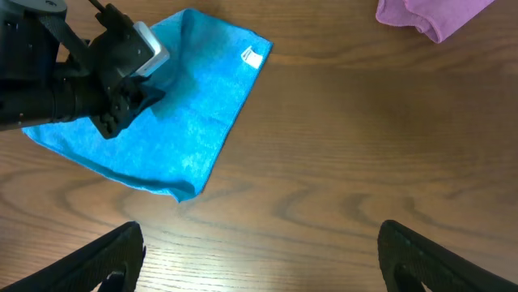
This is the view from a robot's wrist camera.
Say the move that gets the fingers lined up with the small white tag.
[A] 0.3 inches left; 1.0 inches up
[B] 0.3 inches left; 1.0 inches down
A
how far left-right is the cloth at 159,157 relative to the hand
[A] 5.7 inches left
[B] 5.7 inches right
A
Determine if the end effector, advanced 30 inches along its pointing direction, would still be short of the small white tag.
[A] No
[B] Yes
A
